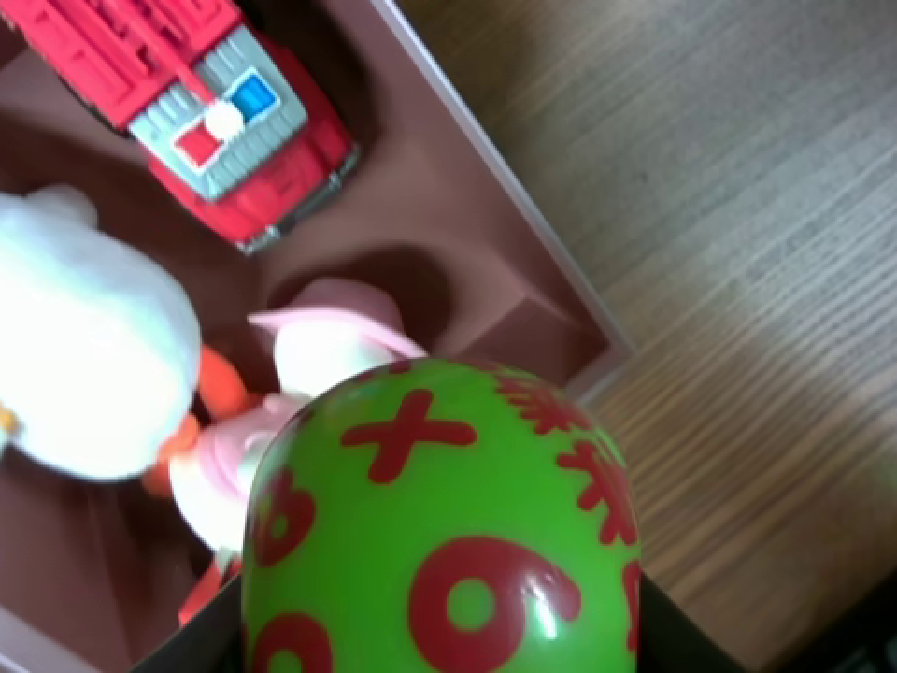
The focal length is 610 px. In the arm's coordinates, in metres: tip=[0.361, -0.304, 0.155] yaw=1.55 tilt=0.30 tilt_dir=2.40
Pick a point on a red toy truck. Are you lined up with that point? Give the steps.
Red toy truck: at (187, 81)
Spot straight below the gripper: (376, 355)
Gap right in the picture ≈ -0.050 m
Gap up in the picture ≈ 0.082 m
Picture right, in the arm's axes = (cos(yaw), sin(yaw)) = (cos(1.55), sin(1.55)) = (0.021, 1.000)
Picture up, in the arm's axes = (-sin(yaw), cos(yaw)) = (-1.000, 0.021)
Move = gap right × picture right + gap up × picture up = -0.050 × (0.021, 1.000) + 0.082 × (-1.000, 0.021) = (-0.083, -0.048) m
Goal = tip + move = (0.361, -0.304) + (-0.083, -0.048) = (0.278, -0.352) m
Length of the move = √((-0.083)² + (-0.048)²) = 0.096 m
Lined up (within 0.02 m)? 0.096 ≥ 0.02, so no
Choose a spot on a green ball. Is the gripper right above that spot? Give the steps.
Green ball: at (440, 548)
Spot straight below the gripper: (376, 355)
Gap right in the picture ≈ -0.006 m (measured parallel to the ground, though from here the point appears right of the landing spot)
Gap up in the picture ≈ 0.021 m (measured parallel to the ground, though from here the point appears below the landing spot)
Picture right, in the arm's axes = (cos(yaw), sin(yaw)) = (cos(1.55), sin(1.55)) = (0.021, 1.000)
Picture up, in the arm's axes = (-sin(yaw), cos(yaw)) = (-1.000, 0.021)
Move = gap right × picture right + gap up × picture up = -0.006 × (0.021, 1.000) + 0.021 × (-1.000, 0.021) = (-0.021, -0.006) m
Goal = tip + move = (0.361, -0.304) + (-0.021, -0.006) = (0.340, -0.310) m
Length of the move = √((-0.021)² + (-0.006)²) = 0.022 m
Lined up (within 0.02 m)? 0.022 ≥ 0.02, so no
